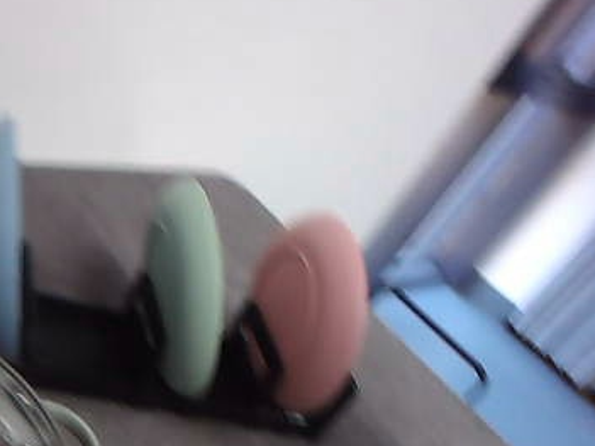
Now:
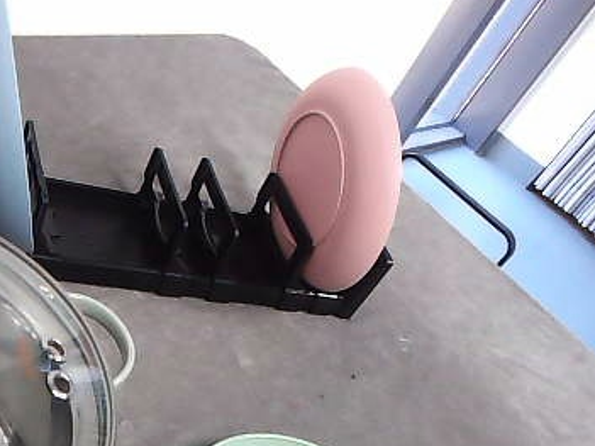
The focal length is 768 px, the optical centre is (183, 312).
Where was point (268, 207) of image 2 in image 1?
[244, 332]
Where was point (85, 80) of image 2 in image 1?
[80, 203]
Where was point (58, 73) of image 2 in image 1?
[56, 196]
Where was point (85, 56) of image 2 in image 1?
[82, 182]
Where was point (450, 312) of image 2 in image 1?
[414, 443]
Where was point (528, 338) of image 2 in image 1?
out of view
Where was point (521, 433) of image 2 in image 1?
out of view
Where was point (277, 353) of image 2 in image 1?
out of view
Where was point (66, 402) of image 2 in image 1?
out of view
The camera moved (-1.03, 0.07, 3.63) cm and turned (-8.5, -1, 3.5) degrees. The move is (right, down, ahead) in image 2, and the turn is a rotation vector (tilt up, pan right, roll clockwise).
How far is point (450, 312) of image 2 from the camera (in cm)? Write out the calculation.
Same point in image 1: (414, 443)
Lens distortion: small
Without the rotation = (414, 443) rotated by (8.5, 1, -3.5) degrees = (430, 314)
Parallax in x = 430 - 450 = -20 px
Pixels from centre = 430 - 183 = 247 px
Depth = (focal length * move right - pixels from centre * move ahead) / parallax = (768 * (-1.03) - 247 * 3.63) / (-20) = (-791.04 - 896.61) / (-20) = -1687.65 / (-20) = 84.4 cm
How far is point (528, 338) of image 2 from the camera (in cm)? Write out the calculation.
Same point in image 1: out of view, so can't triangulate
Depth by eye ≈ 88.3 cm
